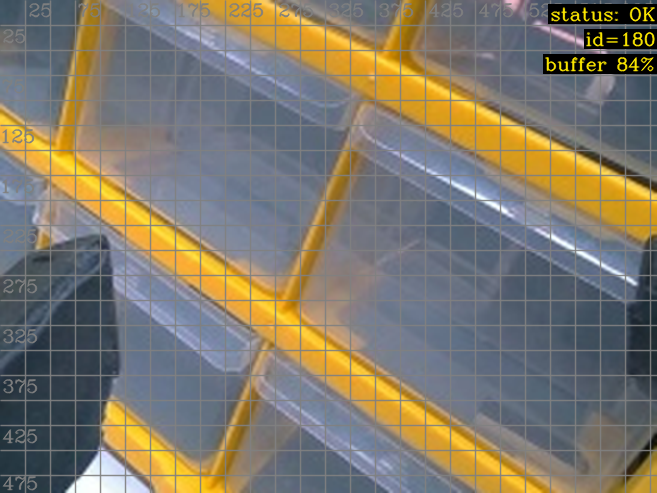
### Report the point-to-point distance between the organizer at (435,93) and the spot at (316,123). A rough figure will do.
4 centimetres

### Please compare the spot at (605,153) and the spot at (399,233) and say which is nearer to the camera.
Closer: the spot at (605,153)

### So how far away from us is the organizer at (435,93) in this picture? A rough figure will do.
18 centimetres, roughly.

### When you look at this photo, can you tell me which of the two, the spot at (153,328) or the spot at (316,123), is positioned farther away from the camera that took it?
My answer is the spot at (153,328).

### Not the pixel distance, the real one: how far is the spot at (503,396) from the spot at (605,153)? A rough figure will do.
I get 8 centimetres.

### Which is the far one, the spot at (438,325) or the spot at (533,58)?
The spot at (438,325) is farther.

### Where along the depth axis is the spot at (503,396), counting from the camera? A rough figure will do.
20 centimetres from the camera.

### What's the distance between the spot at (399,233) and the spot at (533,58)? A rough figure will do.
6 centimetres or so.

